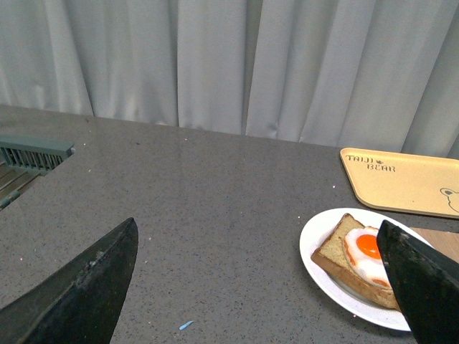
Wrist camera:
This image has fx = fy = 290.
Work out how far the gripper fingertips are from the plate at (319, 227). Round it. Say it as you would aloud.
thirty-seven centimetres
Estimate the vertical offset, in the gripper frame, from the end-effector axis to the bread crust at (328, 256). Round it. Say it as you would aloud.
down twenty-two centimetres
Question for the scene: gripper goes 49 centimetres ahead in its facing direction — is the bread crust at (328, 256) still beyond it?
no
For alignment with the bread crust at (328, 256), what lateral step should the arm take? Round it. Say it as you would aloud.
right twelve centimetres
